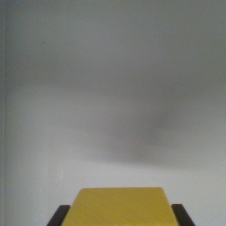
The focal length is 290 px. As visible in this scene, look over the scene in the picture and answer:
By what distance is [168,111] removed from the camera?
0.707 feet

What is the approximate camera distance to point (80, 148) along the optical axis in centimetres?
22.0

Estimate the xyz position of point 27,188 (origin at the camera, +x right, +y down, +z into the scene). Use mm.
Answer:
(-66, 58, 223)

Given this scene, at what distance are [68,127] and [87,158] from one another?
2.8 centimetres

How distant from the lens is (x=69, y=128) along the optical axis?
0.718 ft

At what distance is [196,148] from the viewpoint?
0.217 meters

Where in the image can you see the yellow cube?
(119, 206)

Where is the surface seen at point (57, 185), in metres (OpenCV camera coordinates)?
(-0.043, 0.056, 0.223)

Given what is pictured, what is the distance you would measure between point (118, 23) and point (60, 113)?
0.079 meters

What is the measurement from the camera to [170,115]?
0.708 feet

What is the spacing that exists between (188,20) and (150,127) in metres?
0.083

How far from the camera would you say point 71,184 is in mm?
222

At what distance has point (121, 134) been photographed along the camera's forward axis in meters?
0.218

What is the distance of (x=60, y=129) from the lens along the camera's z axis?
0.719 feet
